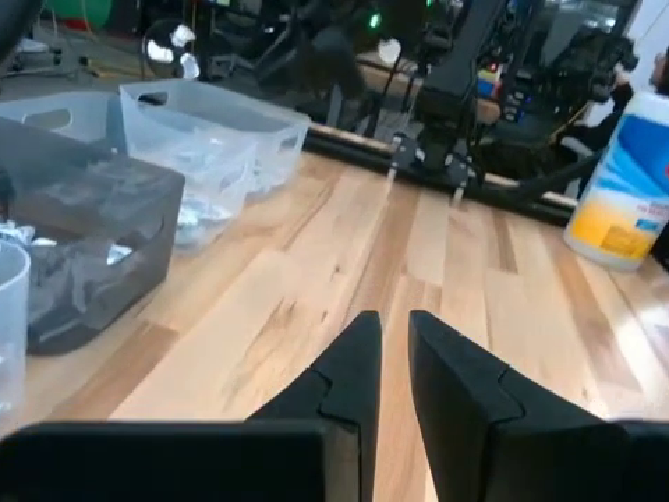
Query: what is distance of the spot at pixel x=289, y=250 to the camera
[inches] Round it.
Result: Looks like 17 in.
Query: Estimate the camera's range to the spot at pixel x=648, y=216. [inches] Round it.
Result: About 21 in from the camera.
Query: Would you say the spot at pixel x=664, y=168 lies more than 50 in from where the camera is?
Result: no
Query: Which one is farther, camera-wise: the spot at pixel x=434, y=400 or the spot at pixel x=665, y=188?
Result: It's the spot at pixel x=665, y=188.
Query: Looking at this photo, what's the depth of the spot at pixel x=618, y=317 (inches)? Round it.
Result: 18 in.
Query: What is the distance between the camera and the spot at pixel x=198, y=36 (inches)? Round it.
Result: 163 in from the camera.
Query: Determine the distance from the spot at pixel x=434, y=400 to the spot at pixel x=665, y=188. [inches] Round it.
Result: I'd say 23 in.
